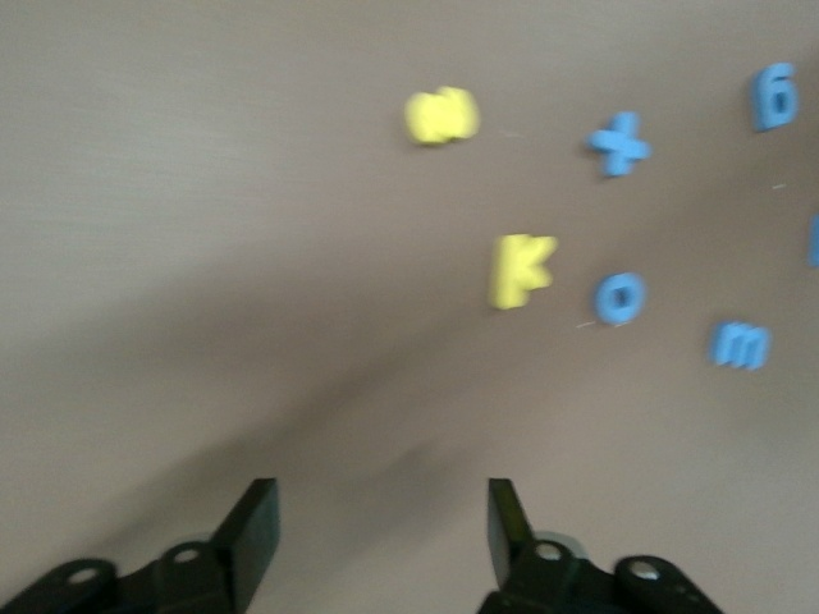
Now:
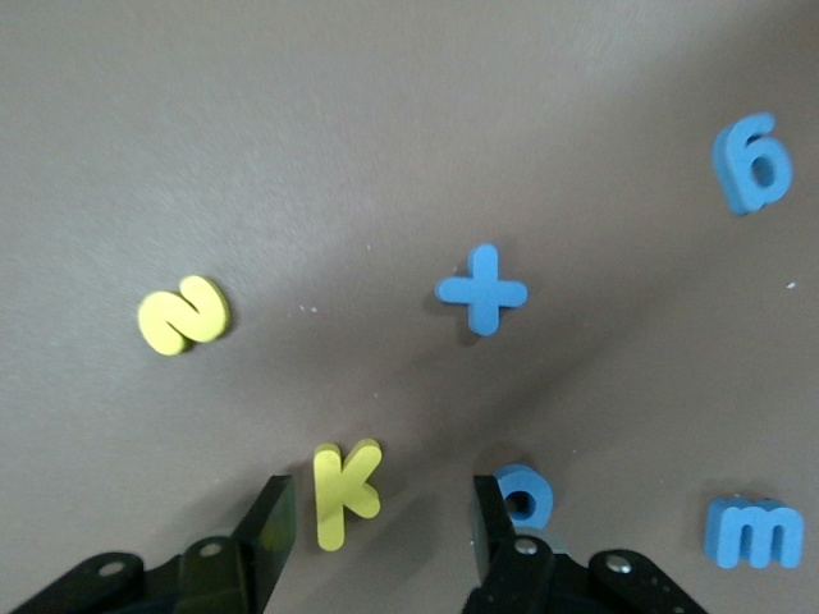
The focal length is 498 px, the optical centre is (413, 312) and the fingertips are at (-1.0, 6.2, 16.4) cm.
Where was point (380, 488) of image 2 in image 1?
[552, 268]
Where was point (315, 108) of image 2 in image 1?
out of view
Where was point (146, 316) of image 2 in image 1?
[417, 110]
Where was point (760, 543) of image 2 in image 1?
[742, 349]
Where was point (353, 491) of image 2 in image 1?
[535, 268]
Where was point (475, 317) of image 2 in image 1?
[617, 161]
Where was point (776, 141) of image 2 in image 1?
[793, 84]
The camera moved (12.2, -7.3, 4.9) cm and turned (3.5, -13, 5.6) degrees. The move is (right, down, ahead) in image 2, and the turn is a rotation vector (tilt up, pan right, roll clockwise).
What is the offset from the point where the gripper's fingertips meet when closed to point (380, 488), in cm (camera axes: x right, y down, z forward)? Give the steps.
Same point in image 1: (552, 268)
Lens distortion: small
With the camera's turn undone = (552, 268) rotated by (-3.5, 13, -5.6) degrees = (679, 275)
Parallax in x = 679 - 380 = 299 px
Pixels from centre = 679 - 413 = 266 px
Depth = (focal length · move right - pixels from centre · move ahead) / parallax = (498 · 12.2 - 266 · 4.9) / 299 = (6075.6 - 1303.4) / 299 = 4772.2 / 299 = 16.0 cm
Right of the camera = (x - centre x) · depth / focal length = (380 - 413) · 16.0 / 498 = -1.1 cm
Down from the camera = (y - centre y) · depth / focal length = (488 - 312) · 16.0 / 498 = 5.7 cm
From the fingertips = (right, down, depth) - fingertips = (-1.1, 5.7, 16.0) - (-1.0, 6.2, 16.4) = (-0.1, -0.5, -0.4) cm
Between the fingers? yes
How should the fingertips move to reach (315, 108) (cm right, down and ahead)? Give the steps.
Same point in image 1: out of view, so can't triangulate
Depth ≈ 16.1 cm
Right of the camera = (x - centre x) · depth / focal length = (315 - 413) · 16.1 / 498 = -3.2 cm
Down from the camera = (y - centre y) · depth / focal length = (108 - 312) · 16.1 / 498 = -6.6 cm
From the fingertips = (right, down, depth) - fingertips = (-3.2, -6.6, 16.1) - (-1.0, 6.2, 16.4) = (-2.2, -12.8, -0.3) cm
Between the fingers? no
